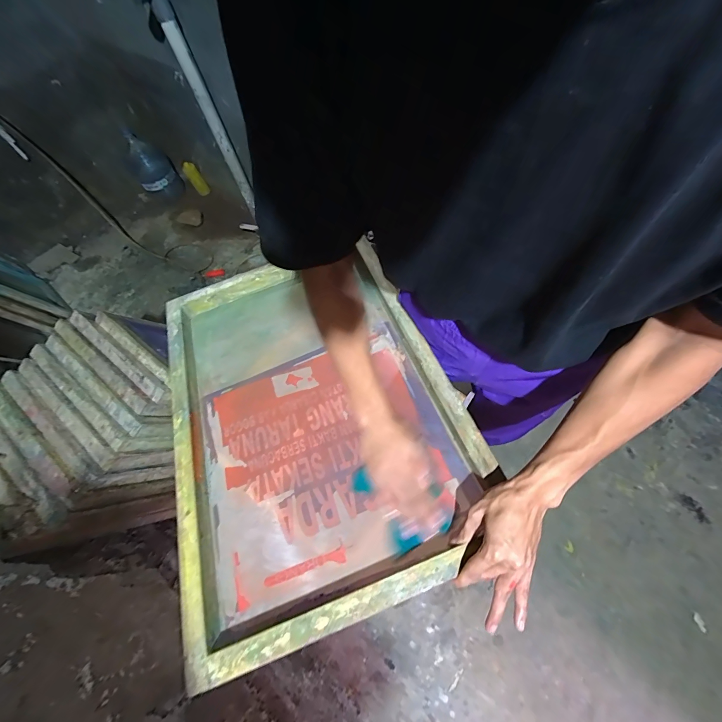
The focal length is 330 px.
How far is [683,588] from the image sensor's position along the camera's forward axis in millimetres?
1018

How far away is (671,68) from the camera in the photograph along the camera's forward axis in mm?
133

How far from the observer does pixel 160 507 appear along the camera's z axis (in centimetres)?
93.3

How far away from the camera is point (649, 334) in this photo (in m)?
0.34

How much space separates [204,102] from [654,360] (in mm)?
1747

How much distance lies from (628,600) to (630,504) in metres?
0.29

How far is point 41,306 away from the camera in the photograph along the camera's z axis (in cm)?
195.4

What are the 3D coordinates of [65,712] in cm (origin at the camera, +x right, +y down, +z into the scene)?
(-47.0, 55.9, 52.6)

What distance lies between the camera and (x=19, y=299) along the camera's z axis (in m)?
1.83

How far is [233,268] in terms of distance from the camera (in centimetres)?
195.1

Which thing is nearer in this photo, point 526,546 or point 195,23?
point 526,546

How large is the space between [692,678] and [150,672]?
55.39 inches

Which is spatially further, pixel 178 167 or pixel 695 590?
pixel 178 167

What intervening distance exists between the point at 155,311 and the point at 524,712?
222.5 cm

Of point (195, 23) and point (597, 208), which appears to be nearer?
point (597, 208)

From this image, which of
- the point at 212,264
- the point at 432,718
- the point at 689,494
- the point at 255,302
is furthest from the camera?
the point at 212,264

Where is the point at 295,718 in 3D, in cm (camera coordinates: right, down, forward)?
(-16.1, 88.6, 82.0)

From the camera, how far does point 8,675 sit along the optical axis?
51.4cm

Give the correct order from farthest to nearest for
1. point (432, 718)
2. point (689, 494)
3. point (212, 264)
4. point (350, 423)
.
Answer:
point (212, 264) → point (689, 494) → point (432, 718) → point (350, 423)

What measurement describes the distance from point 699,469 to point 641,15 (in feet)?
5.20

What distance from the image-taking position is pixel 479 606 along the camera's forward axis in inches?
40.86

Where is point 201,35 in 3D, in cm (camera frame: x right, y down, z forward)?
(-61.2, -125.2, 127.1)

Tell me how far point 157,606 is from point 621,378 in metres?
1.12
